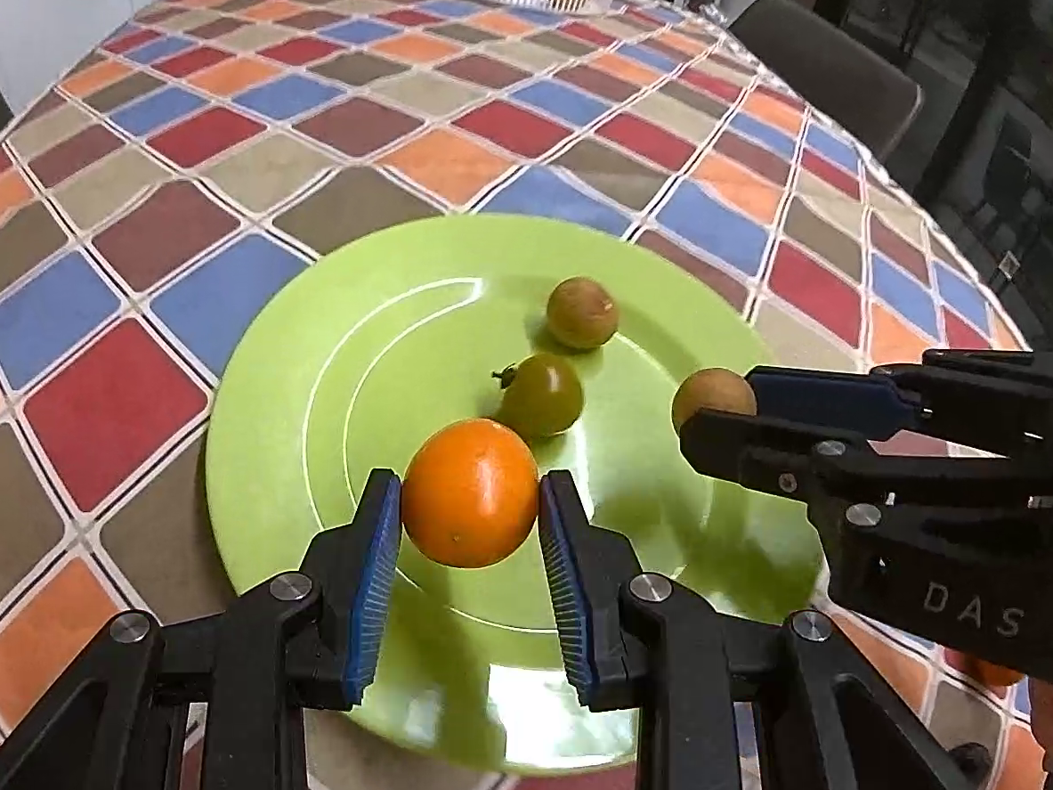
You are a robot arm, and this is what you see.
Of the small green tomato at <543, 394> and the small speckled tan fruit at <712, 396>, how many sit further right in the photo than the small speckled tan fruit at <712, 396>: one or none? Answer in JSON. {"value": "none"}
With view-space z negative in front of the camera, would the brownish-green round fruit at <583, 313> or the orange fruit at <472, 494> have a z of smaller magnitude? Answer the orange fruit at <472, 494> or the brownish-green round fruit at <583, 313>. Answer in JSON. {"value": "the orange fruit"}
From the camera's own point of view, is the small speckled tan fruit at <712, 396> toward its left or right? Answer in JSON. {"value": "right"}
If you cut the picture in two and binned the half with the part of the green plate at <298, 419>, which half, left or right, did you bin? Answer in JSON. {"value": "left"}
